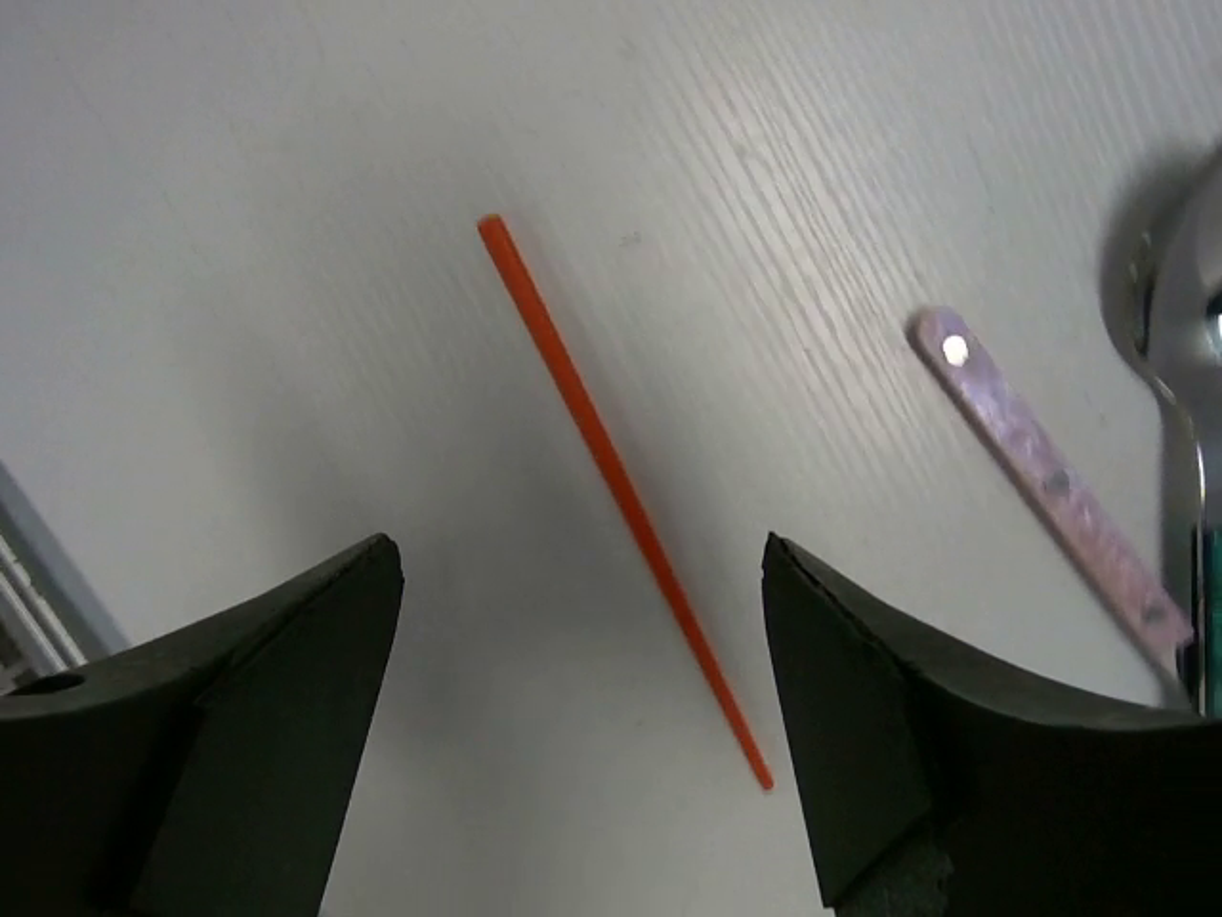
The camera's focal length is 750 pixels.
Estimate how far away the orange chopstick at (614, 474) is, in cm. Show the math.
Real size ≈ 19.0 cm
Opposite edges: (485, 216), (771, 787)
Size in the image = √((771 - 485)² + (787 - 216)²) = 639 px
Depth = focal length · real size / size in the image = 750 · 19.0 / 639 = 22.3 cm
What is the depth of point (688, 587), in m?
0.22
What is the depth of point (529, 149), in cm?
20.2
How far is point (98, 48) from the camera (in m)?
0.21
